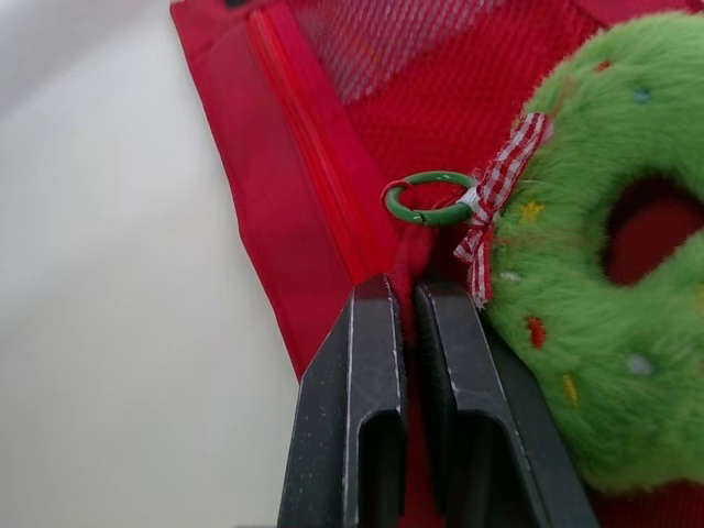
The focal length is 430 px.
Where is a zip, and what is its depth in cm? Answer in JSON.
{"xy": [358, 244], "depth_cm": 11.2}
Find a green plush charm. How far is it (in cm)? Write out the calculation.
Location: (597, 299)
Endpoints: (595, 37), (595, 486)
Apparent size = 486 - 37 = 449 px
True size ≈ 7.5 cm
Depth = focal length * true size / apparent size = 430 * 7.5 / 449 = 7.2 cm
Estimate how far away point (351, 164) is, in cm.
12.9
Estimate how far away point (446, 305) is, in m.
0.07
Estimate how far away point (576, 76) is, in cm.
7.5
